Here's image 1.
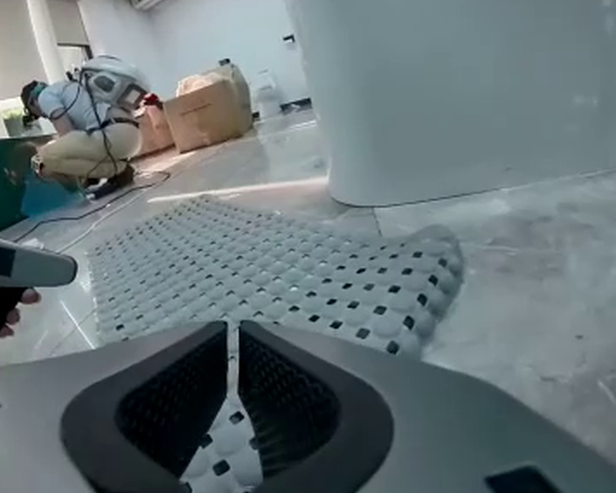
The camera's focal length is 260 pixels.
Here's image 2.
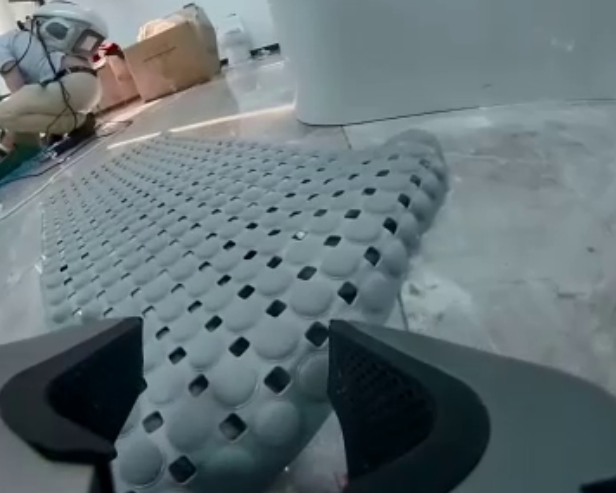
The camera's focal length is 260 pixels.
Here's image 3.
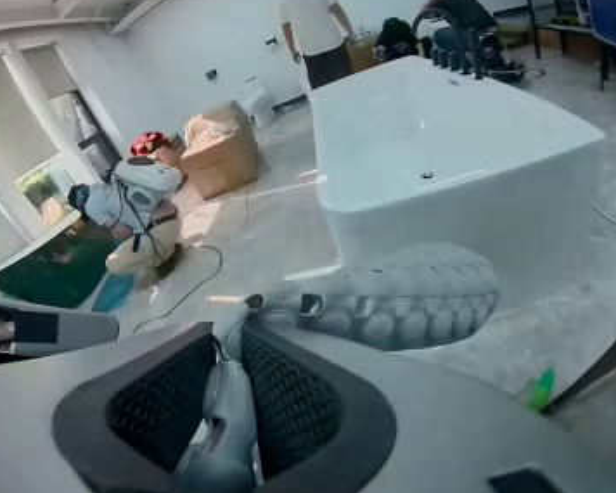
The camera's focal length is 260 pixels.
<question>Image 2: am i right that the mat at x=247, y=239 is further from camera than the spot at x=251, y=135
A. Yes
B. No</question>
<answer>B. No</answer>
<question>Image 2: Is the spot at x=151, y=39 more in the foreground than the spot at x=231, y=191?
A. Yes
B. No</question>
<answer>B. No</answer>
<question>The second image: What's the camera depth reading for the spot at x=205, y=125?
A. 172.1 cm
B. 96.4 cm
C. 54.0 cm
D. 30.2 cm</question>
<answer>C. 54.0 cm</answer>
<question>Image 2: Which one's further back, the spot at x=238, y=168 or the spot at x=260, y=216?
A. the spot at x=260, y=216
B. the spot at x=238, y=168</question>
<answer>B. the spot at x=238, y=168</answer>
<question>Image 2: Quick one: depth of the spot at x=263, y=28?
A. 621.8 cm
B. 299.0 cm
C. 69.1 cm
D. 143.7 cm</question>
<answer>B. 299.0 cm</answer>
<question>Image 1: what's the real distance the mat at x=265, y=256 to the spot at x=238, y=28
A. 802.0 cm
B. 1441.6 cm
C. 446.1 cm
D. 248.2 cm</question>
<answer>C. 446.1 cm</answer>
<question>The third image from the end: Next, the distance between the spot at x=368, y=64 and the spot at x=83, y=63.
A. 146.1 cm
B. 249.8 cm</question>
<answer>A. 146.1 cm</answer>
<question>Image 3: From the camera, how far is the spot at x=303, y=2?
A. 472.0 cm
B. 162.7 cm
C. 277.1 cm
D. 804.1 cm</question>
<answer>B. 162.7 cm</answer>
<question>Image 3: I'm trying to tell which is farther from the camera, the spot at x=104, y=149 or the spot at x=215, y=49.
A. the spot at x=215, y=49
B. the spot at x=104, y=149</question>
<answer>A. the spot at x=215, y=49</answer>
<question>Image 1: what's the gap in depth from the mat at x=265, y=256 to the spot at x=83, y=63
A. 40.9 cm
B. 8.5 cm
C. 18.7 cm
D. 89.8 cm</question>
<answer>A. 40.9 cm</answer>
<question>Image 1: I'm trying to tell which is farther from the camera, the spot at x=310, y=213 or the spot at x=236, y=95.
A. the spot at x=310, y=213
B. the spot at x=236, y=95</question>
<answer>B. the spot at x=236, y=95</answer>
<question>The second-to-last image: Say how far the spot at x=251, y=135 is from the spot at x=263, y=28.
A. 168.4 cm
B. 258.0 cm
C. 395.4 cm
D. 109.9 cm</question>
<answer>C. 395.4 cm</answer>
